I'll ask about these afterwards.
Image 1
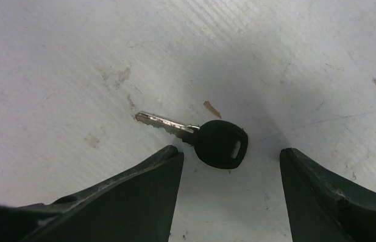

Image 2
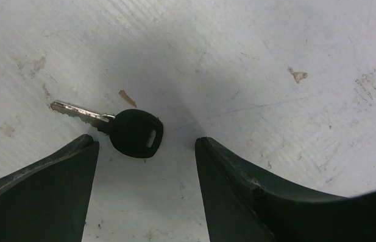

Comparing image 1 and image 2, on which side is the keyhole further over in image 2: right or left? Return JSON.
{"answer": "left"}
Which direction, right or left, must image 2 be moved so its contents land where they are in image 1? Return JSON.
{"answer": "right"}
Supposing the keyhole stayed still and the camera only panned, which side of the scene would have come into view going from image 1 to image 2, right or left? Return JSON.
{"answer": "right"}
